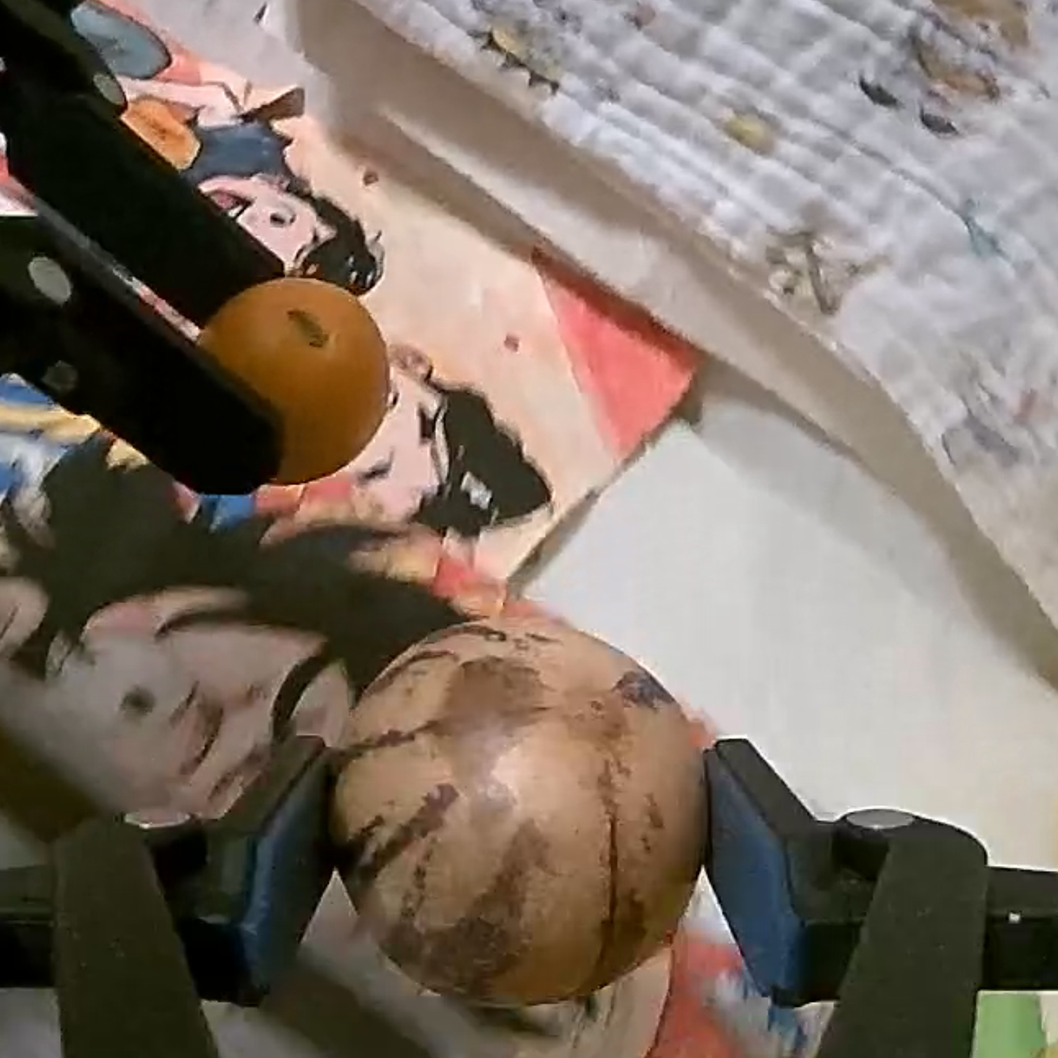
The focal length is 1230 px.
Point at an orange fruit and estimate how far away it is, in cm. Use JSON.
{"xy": [292, 339], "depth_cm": 18.5}
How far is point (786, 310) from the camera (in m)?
0.404
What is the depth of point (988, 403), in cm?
37.5
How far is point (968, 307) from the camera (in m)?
0.370
